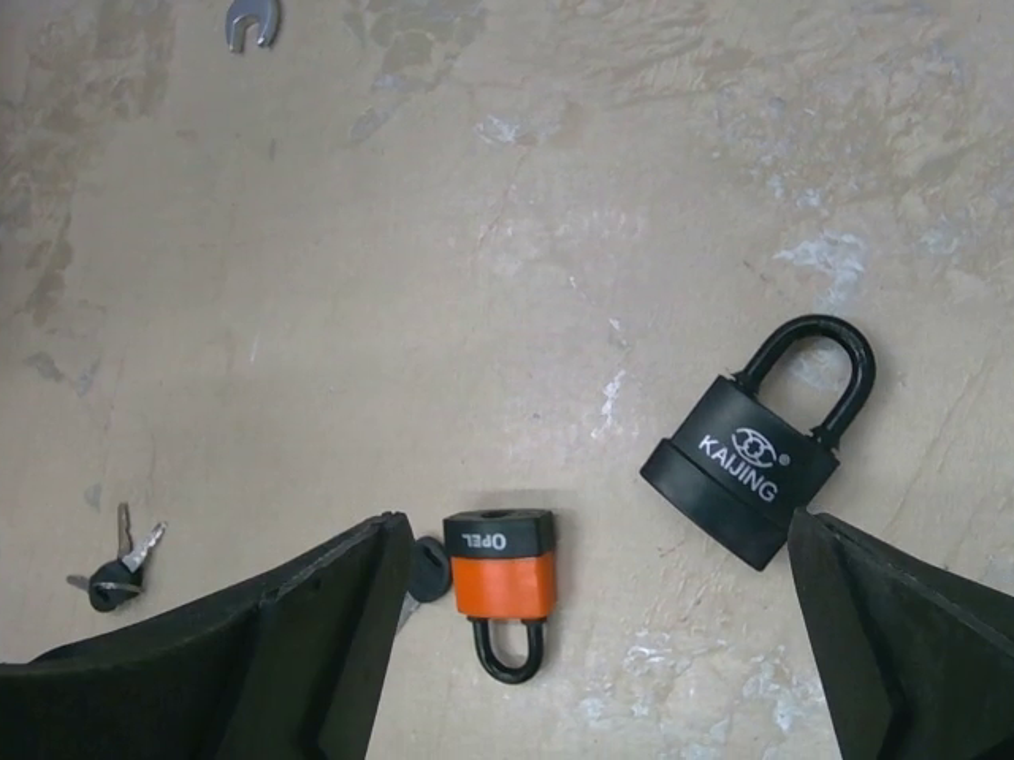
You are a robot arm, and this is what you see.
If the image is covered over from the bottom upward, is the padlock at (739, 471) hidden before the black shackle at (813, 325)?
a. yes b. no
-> a.
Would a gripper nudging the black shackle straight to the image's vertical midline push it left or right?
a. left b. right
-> a.
